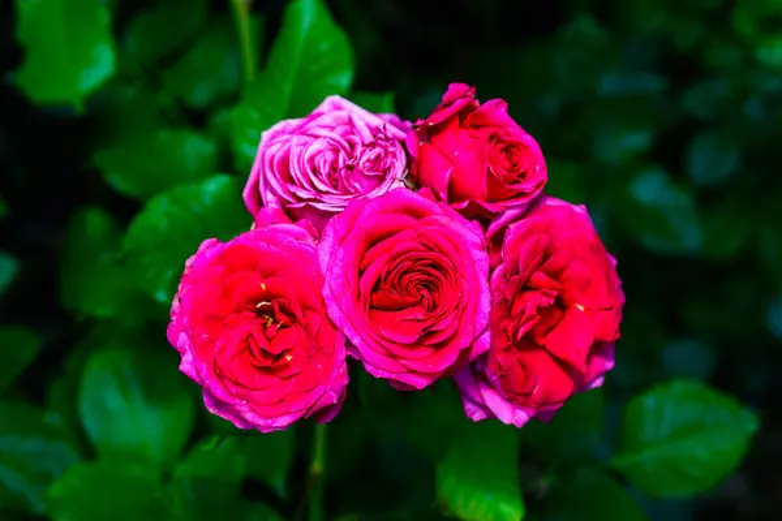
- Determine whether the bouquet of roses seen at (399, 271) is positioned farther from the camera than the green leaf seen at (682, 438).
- No.
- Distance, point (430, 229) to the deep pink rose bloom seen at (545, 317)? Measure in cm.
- Roughly 5.6 cm in a straight line.
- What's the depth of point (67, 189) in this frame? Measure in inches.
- The depth is 29.6 in.
